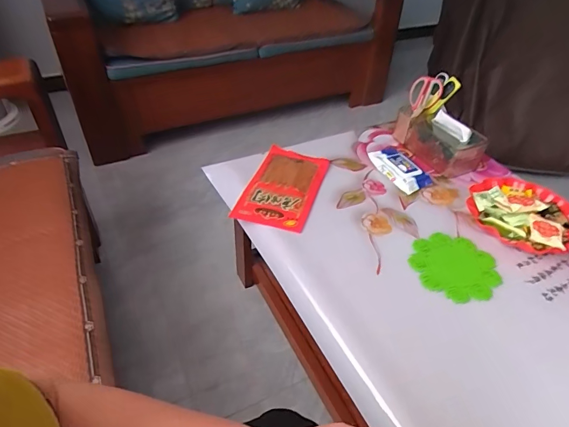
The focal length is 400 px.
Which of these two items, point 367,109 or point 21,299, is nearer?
point 21,299

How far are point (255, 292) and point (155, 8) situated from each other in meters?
1.510

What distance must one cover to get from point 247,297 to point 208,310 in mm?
120

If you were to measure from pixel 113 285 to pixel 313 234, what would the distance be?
31.81 inches

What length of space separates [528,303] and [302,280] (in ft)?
1.390

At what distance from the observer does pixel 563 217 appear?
0.873 metres

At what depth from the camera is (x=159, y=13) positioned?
76.98 inches

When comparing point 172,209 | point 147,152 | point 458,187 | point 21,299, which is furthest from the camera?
point 147,152

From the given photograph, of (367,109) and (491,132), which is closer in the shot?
(491,132)

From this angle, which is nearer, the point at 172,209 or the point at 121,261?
the point at 121,261

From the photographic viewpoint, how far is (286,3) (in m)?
2.238

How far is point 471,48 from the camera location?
5.865 feet

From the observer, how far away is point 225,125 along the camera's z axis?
186.9 centimetres

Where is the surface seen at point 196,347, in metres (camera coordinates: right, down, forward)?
(-0.245, 0.373, 1.124)

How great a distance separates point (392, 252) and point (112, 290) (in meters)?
0.938

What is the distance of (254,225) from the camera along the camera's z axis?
0.861m

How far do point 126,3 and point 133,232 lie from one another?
1.173 metres

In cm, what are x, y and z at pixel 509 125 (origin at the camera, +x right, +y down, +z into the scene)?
(91.9, -36.0, 164.9)

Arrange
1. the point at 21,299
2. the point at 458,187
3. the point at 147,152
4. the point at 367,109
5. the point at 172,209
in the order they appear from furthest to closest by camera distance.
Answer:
the point at 367,109 → the point at 147,152 → the point at 172,209 → the point at 458,187 → the point at 21,299

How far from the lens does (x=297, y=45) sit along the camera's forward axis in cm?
178.5

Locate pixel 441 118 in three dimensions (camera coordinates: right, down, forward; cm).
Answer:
(41.1, -24.9, 105.9)

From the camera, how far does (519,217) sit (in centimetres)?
88.1

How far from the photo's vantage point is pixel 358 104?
2.176 m
